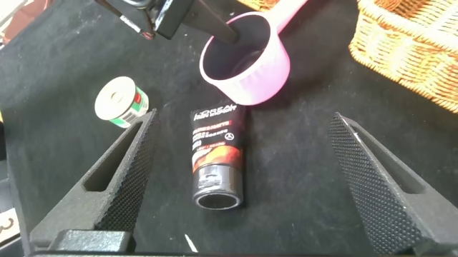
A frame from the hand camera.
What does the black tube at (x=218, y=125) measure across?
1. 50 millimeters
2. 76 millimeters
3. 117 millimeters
1. 50 millimeters
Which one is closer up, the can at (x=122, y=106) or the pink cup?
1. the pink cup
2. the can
1. the pink cup
